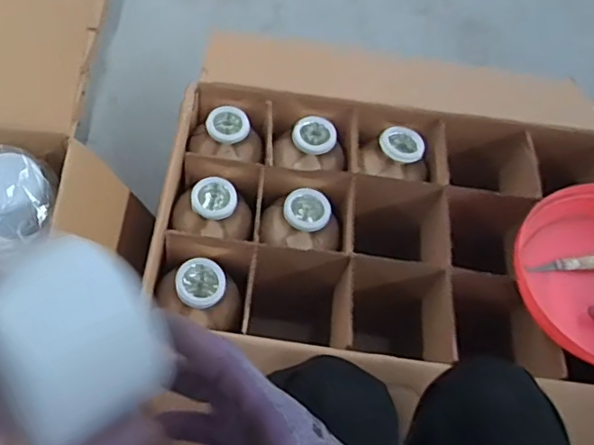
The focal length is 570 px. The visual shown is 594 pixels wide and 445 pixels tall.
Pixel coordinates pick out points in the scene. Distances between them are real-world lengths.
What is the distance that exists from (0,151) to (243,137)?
12.52 inches

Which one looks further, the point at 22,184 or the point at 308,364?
the point at 22,184

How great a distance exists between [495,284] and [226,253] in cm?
31.6

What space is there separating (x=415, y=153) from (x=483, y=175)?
0.157 meters

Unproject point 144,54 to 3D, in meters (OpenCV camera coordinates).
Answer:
(-0.315, -0.342, 1.122)

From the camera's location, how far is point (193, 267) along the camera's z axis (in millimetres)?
648

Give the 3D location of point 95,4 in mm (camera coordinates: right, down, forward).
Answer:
(-416, -446, 1115)

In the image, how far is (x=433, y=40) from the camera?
1.335 metres

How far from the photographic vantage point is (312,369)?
18.28 inches

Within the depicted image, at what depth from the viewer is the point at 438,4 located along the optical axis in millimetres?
1393

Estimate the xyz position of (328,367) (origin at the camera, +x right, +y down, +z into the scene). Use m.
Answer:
(0.022, 0.119, 0.476)

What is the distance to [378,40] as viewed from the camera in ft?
4.357

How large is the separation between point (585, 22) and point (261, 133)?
37.88 inches

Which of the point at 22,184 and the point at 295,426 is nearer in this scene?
the point at 295,426

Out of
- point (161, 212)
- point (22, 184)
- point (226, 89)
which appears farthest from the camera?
point (226, 89)

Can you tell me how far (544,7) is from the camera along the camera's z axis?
56.09 inches

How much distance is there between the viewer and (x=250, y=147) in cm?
80.9

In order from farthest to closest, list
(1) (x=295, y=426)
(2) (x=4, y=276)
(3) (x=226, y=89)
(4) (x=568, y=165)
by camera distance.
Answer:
(4) (x=568, y=165)
(3) (x=226, y=89)
(1) (x=295, y=426)
(2) (x=4, y=276)

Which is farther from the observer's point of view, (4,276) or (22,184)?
(22,184)

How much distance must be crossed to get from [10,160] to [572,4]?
4.311ft

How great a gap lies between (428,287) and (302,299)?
6.69 inches

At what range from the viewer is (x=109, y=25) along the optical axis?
111.2 cm

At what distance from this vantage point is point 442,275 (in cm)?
71.5
